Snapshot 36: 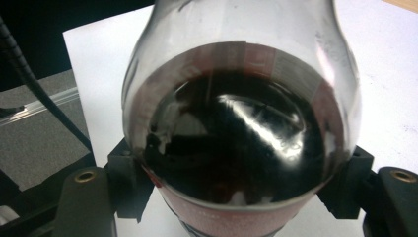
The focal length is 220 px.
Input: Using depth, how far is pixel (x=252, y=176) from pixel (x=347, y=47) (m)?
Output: That's roughly 0.308 m.
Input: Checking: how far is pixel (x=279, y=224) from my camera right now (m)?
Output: Somewhere near 0.076 m.
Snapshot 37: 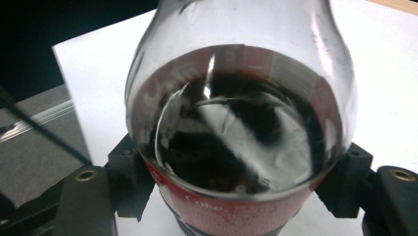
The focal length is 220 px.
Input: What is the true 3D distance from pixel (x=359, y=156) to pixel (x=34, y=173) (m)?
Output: Somewhere around 1.079 m.
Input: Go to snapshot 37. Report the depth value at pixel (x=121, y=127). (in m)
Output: Roughly 0.245 m.
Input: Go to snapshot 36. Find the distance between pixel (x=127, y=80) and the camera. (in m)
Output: I'd say 0.276 m.
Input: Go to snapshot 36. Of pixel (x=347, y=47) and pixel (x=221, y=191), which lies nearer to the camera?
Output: Pixel (x=221, y=191).
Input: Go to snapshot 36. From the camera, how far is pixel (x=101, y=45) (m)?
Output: Close to 0.337 m.
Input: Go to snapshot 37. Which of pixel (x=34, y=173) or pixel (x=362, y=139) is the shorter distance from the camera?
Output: Pixel (x=362, y=139) sits closer.
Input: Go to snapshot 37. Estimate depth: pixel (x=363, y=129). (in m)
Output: The camera is 0.211 m from pixel (x=363, y=129).
